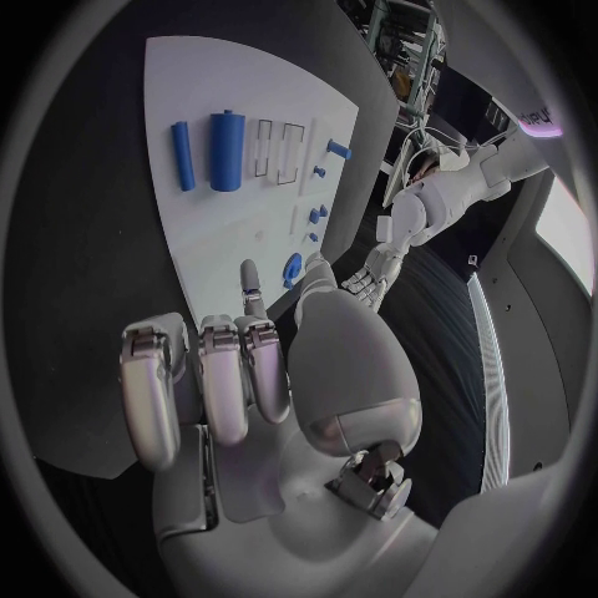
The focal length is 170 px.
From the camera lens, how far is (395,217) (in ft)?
1.017

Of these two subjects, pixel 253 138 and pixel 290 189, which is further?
pixel 290 189

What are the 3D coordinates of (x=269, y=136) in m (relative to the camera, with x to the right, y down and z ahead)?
(-0.030, -0.158, 0.167)

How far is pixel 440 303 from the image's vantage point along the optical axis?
1.456 meters

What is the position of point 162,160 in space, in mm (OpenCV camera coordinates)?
(-114, -96, 99)

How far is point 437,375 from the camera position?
0.932 meters

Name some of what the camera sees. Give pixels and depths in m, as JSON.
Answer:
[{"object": "board", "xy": [223, 236], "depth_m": 0.198}]

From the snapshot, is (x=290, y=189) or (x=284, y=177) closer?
(x=284, y=177)

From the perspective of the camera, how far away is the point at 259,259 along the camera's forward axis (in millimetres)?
281

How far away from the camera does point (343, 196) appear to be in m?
0.453

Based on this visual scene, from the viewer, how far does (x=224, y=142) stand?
0.115m

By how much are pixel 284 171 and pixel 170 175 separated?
0.476 ft

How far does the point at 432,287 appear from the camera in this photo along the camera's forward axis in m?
1.599

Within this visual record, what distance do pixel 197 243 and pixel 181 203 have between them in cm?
4.5

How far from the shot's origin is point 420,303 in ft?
4.448

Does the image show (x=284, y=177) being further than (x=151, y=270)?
Yes

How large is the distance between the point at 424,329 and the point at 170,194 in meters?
1.638

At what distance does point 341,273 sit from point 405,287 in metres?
0.773
